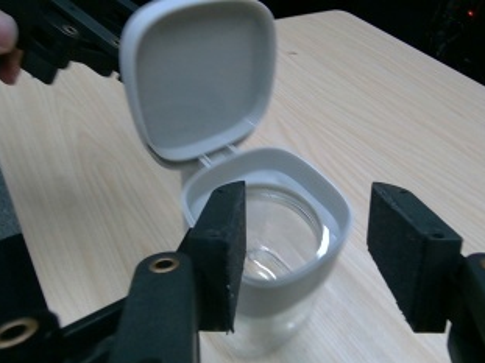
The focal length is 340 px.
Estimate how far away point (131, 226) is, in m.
0.27
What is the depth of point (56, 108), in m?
0.35
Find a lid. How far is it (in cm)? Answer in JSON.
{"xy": [197, 42], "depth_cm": 15.8}
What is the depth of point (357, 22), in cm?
62.4
